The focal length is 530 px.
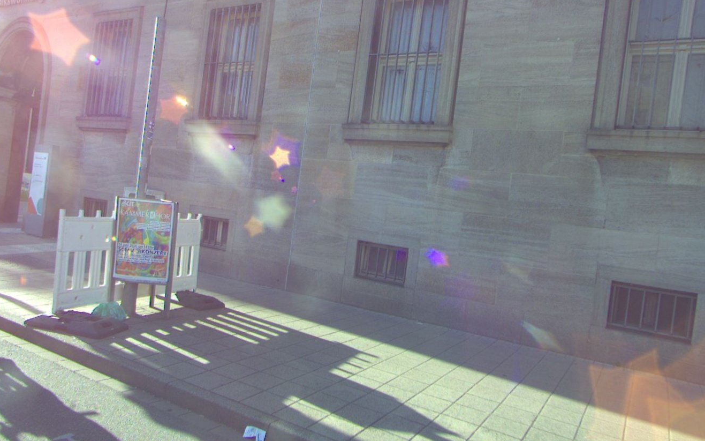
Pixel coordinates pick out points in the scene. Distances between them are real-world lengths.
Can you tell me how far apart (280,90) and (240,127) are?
92 centimetres

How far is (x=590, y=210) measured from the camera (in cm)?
632

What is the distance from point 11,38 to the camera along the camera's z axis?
1294 centimetres

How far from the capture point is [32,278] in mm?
7428

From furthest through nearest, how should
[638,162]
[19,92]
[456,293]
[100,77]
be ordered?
1. [19,92]
2. [100,77]
3. [456,293]
4. [638,162]

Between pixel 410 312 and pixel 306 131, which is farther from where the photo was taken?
pixel 306 131

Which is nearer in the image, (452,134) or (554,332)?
(554,332)

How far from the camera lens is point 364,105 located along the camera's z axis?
777 centimetres

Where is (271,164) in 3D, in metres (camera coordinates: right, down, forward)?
(-1.34, -0.89, 8.64)

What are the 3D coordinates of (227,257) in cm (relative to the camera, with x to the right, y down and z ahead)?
(-215, 61, 897)

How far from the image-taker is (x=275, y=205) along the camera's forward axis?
856cm

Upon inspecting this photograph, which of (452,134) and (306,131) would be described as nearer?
(452,134)

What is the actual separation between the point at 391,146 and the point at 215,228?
3.71 meters

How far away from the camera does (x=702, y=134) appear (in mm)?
5713

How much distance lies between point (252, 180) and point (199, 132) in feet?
4.80

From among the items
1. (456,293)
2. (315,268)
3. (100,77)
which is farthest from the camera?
(100,77)

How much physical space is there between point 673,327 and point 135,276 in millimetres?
5961

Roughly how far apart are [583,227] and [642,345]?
1385mm

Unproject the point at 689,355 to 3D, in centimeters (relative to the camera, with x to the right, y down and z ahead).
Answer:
(357, 138, 575)

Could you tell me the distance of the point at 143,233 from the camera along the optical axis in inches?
224

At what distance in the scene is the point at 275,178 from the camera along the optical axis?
8581 mm

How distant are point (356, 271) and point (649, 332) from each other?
3751mm

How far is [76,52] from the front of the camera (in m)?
11.5
